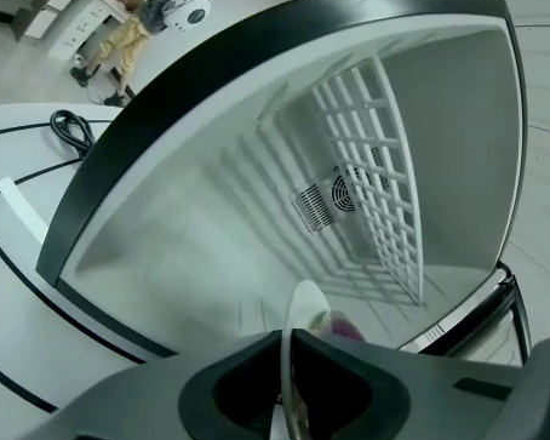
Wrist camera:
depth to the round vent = 31 cm
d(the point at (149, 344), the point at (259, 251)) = 25 cm
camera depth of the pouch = not visible
